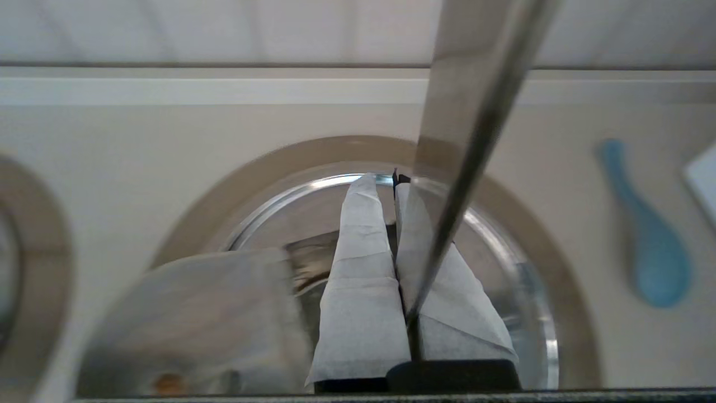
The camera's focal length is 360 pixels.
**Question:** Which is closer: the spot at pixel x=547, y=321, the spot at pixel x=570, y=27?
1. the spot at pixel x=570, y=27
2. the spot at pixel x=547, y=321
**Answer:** 2

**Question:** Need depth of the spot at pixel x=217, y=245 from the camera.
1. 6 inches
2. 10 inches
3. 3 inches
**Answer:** 2

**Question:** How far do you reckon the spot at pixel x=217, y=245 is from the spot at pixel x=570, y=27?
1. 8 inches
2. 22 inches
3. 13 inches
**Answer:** 3

